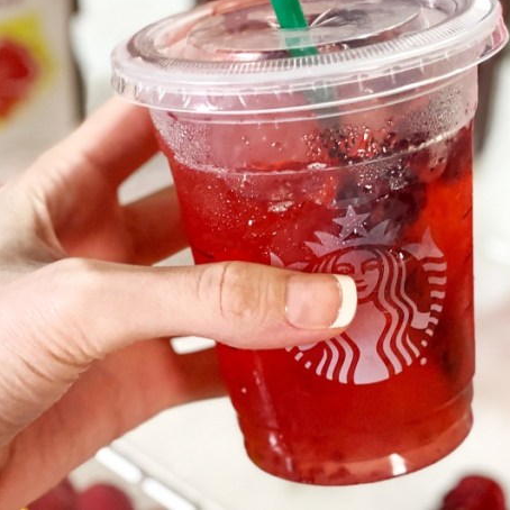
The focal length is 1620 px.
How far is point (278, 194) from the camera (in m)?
0.392
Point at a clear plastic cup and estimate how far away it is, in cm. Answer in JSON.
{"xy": [334, 203], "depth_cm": 39.0}
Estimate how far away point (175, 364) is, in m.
0.518
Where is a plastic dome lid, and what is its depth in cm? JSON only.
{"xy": [313, 55], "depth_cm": 38.0}
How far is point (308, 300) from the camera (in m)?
0.388
